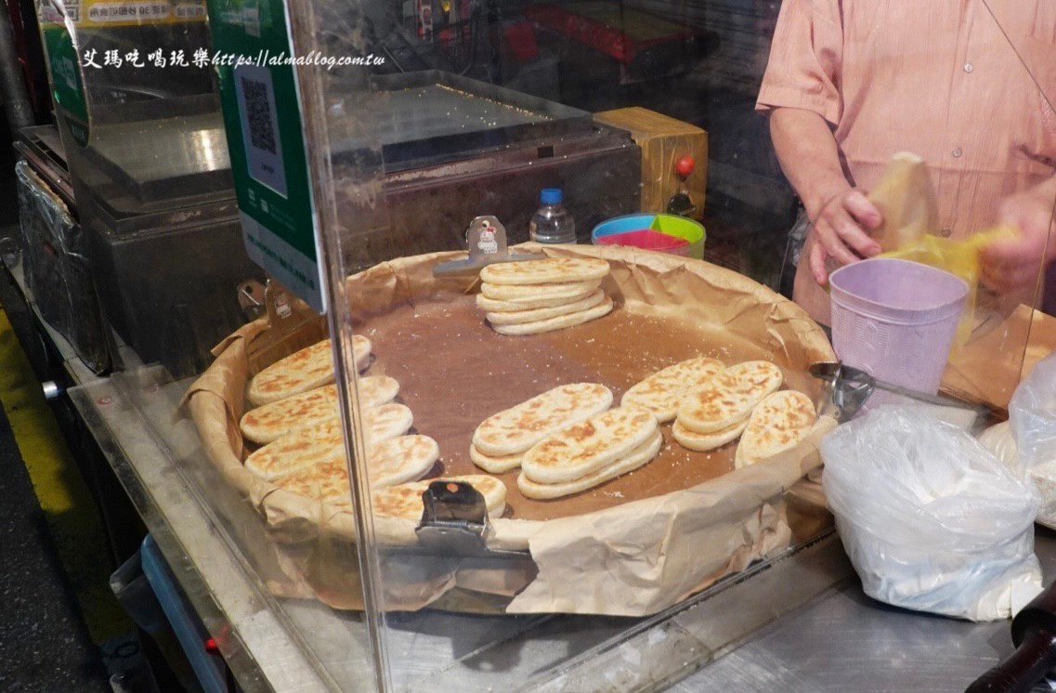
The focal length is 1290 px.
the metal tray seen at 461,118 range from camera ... 2.13 m
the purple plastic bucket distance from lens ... 1.46 m
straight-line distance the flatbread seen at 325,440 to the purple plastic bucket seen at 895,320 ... 0.67 m
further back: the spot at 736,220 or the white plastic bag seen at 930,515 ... the spot at 736,220
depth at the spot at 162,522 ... 1.51 m
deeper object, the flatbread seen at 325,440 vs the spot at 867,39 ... the spot at 867,39
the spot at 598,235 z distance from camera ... 2.09 m
